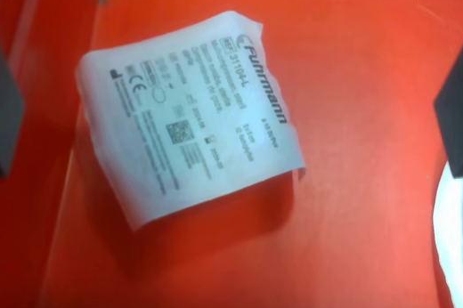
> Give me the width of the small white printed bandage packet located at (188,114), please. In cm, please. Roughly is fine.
7
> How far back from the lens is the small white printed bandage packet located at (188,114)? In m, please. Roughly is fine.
0.19
